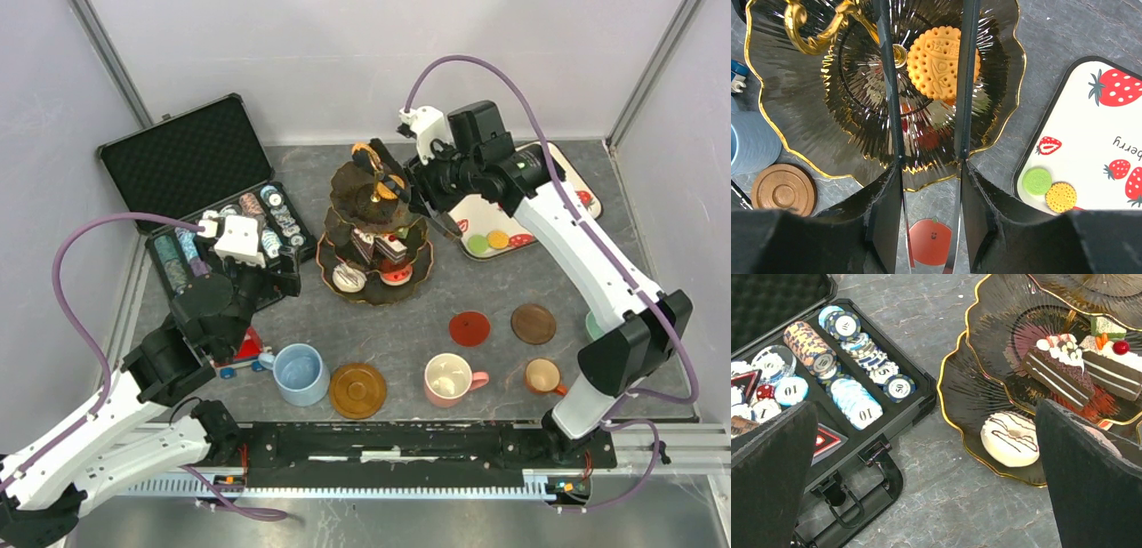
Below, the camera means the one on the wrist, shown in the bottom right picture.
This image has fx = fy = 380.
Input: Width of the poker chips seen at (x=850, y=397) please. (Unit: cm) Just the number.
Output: 3.8
